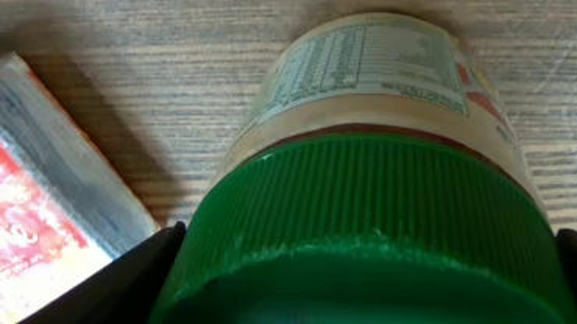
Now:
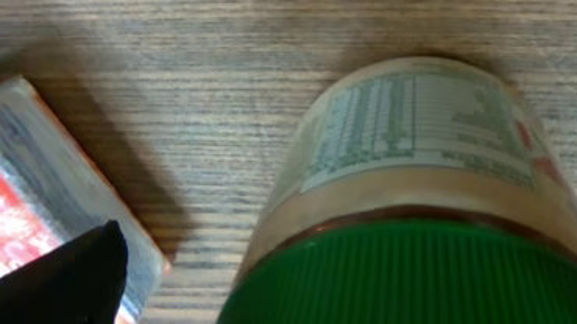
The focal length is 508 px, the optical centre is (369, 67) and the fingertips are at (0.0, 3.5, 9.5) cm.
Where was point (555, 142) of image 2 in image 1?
[515, 101]
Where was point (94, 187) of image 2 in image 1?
[87, 157]
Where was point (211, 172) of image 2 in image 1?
[198, 140]
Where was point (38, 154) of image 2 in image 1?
[34, 126]
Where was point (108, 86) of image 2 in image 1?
[98, 61]
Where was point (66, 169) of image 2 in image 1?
[60, 139]
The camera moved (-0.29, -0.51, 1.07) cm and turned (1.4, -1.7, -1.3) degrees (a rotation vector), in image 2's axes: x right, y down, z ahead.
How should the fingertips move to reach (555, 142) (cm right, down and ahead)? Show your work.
Same point in image 1: (515, 101)
Lens distortion: small
Corrected for the turn = (515, 101) rotated by (-1.4, 1.7, 1.3) degrees = (531, 117)
Parallax in y = 117 - 142 = -25 px
Pixels from centre = 117 - 67 = 50 px
Depth = (focal length * move down - pixels from centre * move ahead) / parallax = (508 * (-0.51) - 50 * 1.07) / (-25) = (-259.08 - 53.5) / (-25) = -312.58 / (-25) = 12.5 cm
Right of the camera = (x - centre x) * depth / focal length = (555 - 369) * 12.5 / 508 = 4.6 cm
Down from the camera = (y - centre y) * depth / focal length = (142 - 67) * 12.5 / 508 = 1.8 cm
Offset = (right, down, depth) - fingertips = (4.6, 1.8, 12.5) - (0.0, 3.5, 9.5) = (4.6, -1.7, 3.0) cm
Between the fingers? no
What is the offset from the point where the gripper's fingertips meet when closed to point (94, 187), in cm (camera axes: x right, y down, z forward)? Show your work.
Same point in image 1: (87, 157)
Lens distortion: small
Corrected for the turn = (87, 157) rotated by (-1.4, 1.7, 1.3) degrees = (103, 162)
Parallax in y = 162 - 187 = -25 px
Pixels from centre = 162 - 67 = 95 px
Depth = (focal length * move down - pixels from centre * move ahead) / parallax = (508 * (-0.51) - 95 * 1.07) / (-25) = (-259.08 - 101.65) / (-25) = -360.73 / (-25) = 14.4 cm
Right of the camera = (x - centre x) * depth / focal length = (94 - 369) * 14.4 / 508 = -7.8 cm
Down from the camera = (y - centre y) * depth / focal length = (187 - 67) * 14.4 / 508 = 3.4 cm
Offset = (right, down, depth) - fingertips = (-7.8, 3.4, 14.4) - (0.0, 3.5, 9.5) = (-7.8, -0.1, 4.9) cm
Between the fingers? no
